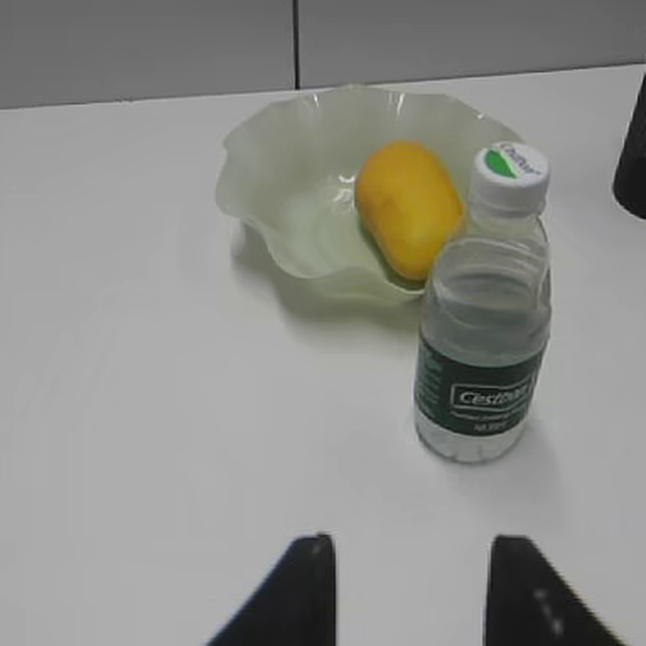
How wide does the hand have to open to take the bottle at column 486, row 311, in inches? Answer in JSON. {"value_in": 2}
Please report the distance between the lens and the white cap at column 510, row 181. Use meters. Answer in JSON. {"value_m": 0.32}
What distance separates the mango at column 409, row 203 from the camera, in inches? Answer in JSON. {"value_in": 20}
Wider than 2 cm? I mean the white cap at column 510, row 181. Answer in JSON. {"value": true}
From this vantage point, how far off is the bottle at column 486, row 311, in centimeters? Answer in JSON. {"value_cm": 36}
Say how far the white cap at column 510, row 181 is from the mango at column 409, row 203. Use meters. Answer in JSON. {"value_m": 0.19}
